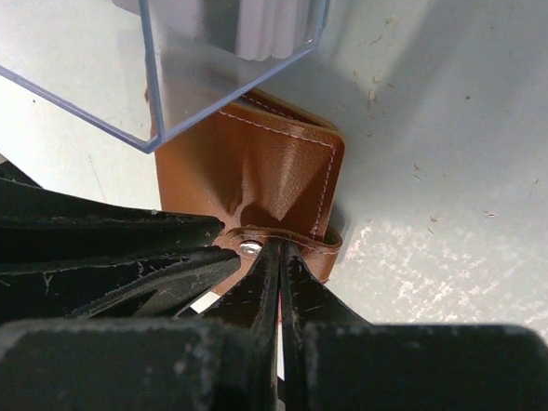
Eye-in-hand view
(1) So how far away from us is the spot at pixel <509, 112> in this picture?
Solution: ~0.095 metres
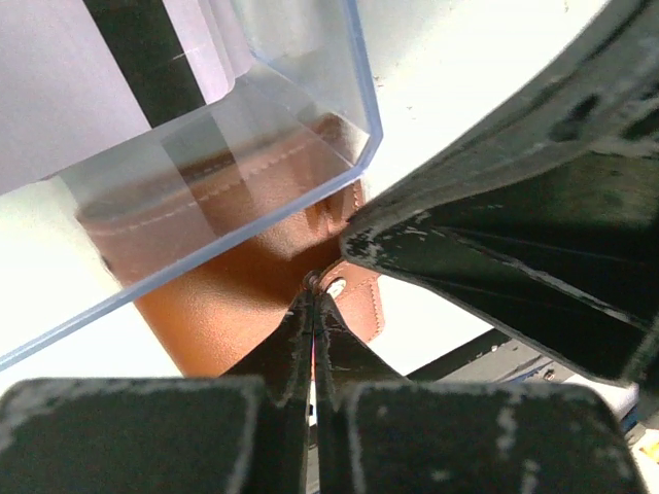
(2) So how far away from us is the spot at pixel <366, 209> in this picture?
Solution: ~0.129 metres
